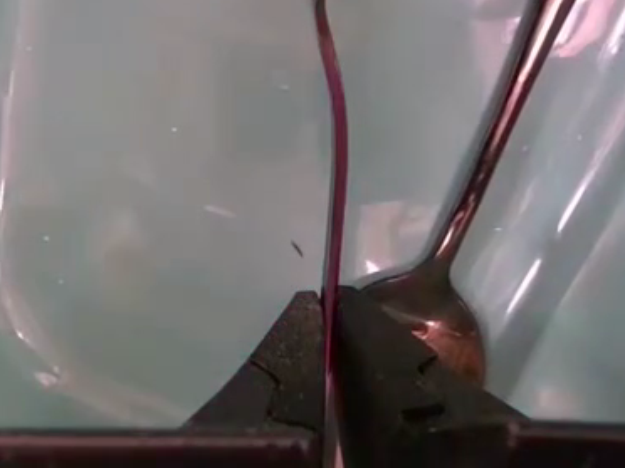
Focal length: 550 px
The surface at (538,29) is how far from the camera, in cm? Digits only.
11.6
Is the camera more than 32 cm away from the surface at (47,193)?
No
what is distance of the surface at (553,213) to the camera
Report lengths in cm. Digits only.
13.4
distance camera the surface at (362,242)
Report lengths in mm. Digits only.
143
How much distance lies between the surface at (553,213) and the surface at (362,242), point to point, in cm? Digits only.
4.6
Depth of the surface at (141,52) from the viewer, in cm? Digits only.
13.1
